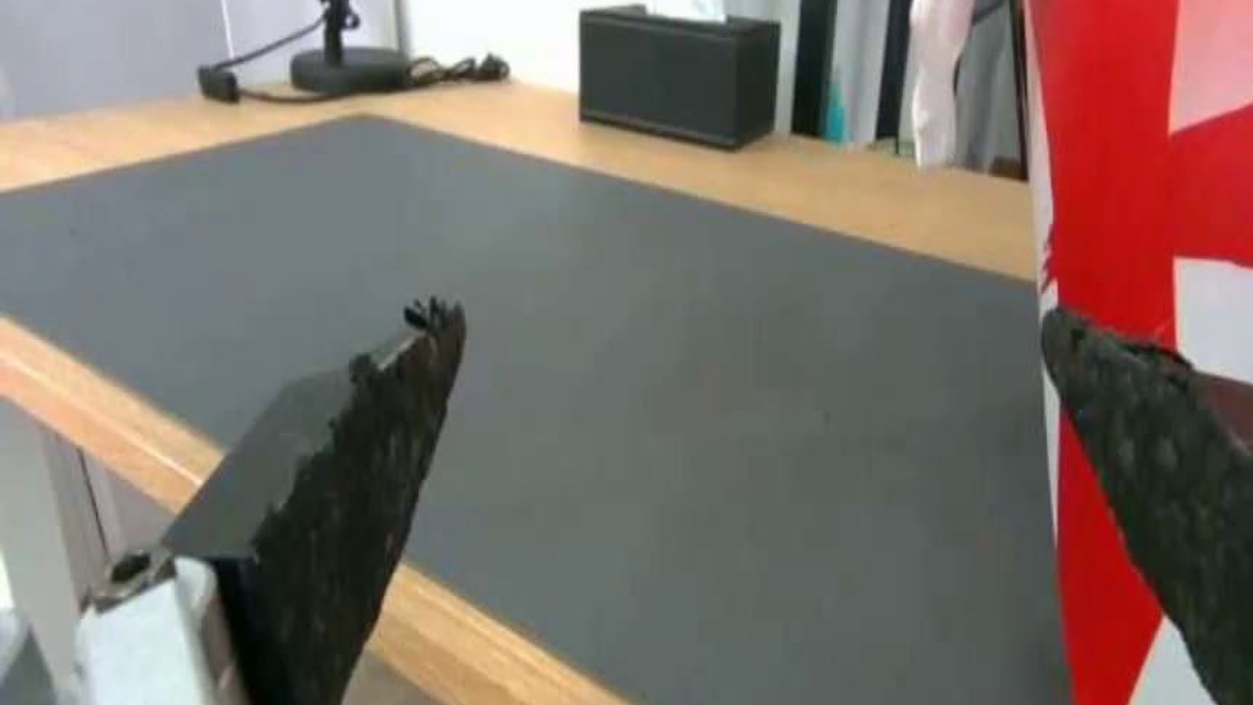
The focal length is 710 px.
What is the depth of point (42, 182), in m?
0.55
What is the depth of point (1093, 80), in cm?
17.3
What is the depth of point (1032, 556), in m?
0.29
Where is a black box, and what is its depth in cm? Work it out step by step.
Position in the image: (685, 79)
Endpoints: (580, 65), (775, 88)
Apparent size = √((775 − 580)² + (88 − 65)²) = 196 px
True size ≈ 22.3 cm
Distance = focal length × true size ÷ apparent size = 710 × 22.3 ÷ 196 = 80.8 cm
